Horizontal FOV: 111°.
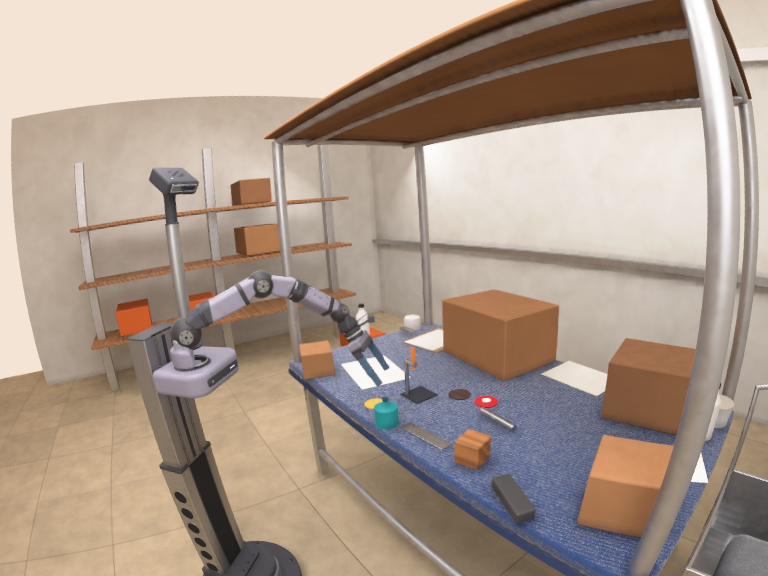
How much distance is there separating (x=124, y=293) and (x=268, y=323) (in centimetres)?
193.8

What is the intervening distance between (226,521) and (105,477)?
1478mm

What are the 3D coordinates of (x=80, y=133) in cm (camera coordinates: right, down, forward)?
(-350.1, -178.2, 340.8)

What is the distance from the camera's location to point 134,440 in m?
2.597

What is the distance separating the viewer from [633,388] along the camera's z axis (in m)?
1.206

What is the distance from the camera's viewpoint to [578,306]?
3336mm

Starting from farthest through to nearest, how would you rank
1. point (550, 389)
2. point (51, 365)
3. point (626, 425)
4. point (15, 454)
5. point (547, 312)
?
point (51, 365) → point (15, 454) → point (547, 312) → point (550, 389) → point (626, 425)

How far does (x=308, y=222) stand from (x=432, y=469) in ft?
14.762

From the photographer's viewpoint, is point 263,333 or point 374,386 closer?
point 374,386

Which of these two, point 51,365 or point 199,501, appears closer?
point 199,501

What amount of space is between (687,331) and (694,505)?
2290 mm

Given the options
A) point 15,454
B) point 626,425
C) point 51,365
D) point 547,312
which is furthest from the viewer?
point 51,365

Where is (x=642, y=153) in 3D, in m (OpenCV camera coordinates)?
(2.038, -1.060, 2.553)

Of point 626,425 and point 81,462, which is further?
point 81,462

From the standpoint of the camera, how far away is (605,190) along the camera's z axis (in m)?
2.908

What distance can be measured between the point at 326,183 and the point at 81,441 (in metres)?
3.773

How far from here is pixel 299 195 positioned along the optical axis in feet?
16.852

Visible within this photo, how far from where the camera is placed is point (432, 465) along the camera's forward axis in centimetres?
119.3

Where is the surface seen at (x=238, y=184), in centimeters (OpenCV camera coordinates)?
(-154.4, -109.9, 393.4)

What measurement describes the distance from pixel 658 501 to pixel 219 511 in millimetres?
1554

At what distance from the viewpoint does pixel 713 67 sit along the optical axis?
1.292 feet

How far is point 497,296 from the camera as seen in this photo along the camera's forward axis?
6.861 ft

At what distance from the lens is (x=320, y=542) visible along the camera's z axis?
5.644 feet
